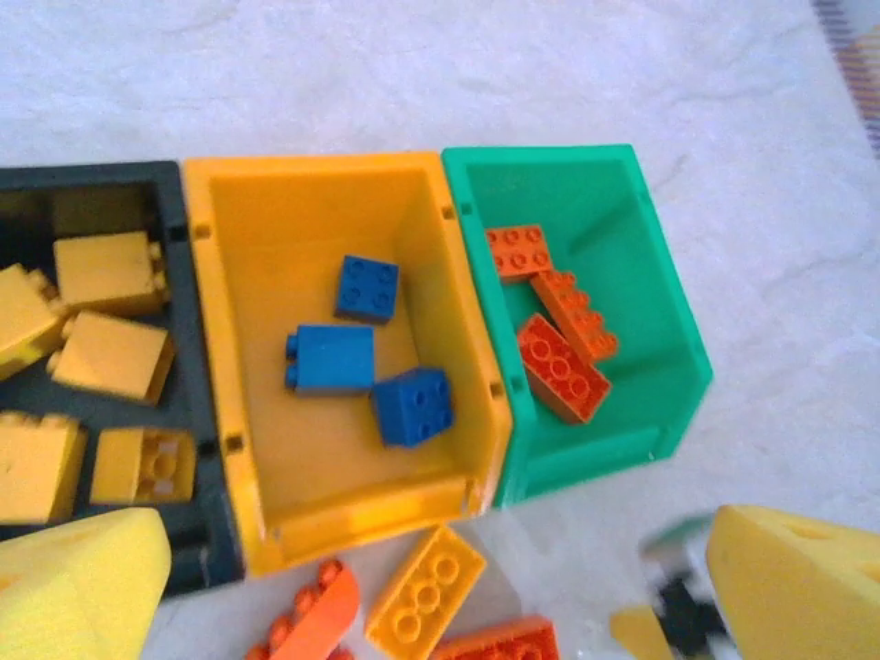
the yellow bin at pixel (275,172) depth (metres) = 0.240
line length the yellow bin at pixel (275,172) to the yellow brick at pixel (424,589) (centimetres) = 21.2
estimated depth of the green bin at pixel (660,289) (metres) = 0.296
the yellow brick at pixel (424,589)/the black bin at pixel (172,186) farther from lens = yellow brick
